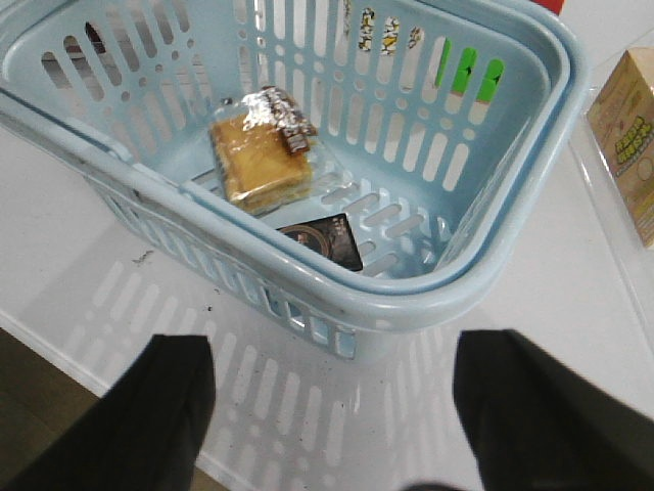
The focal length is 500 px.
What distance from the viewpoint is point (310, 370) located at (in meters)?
0.375

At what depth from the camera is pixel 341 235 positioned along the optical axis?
40.0 centimetres

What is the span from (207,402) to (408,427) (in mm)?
281

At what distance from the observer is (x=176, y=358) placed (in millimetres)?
100

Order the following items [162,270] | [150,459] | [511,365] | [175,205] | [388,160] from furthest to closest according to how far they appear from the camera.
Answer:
[388,160]
[162,270]
[175,205]
[511,365]
[150,459]

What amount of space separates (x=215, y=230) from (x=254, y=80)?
284 millimetres

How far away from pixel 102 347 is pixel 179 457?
330 millimetres

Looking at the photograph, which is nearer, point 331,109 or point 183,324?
point 183,324

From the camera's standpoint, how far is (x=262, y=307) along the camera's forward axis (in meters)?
0.377

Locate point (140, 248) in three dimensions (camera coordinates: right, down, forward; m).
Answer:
(-0.155, 0.012, 0.426)

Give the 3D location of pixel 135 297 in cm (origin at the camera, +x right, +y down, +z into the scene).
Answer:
(-15.0, 5.1, 40.3)

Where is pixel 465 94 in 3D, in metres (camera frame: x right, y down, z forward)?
(0.099, -0.097, 0.355)

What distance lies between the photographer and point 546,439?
8.1 cm

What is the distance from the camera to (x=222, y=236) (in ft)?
0.713

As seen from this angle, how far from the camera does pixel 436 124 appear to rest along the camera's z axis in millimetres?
384

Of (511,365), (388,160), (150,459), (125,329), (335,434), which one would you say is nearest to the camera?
(150,459)

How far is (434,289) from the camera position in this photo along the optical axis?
0.670 ft

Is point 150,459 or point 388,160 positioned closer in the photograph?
point 150,459

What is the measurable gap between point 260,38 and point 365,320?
0.308 m

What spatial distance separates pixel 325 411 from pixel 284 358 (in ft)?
0.161

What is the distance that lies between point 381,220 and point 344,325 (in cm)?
23.5

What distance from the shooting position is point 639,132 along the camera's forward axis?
0.430 metres

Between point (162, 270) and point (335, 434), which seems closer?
point (335, 434)
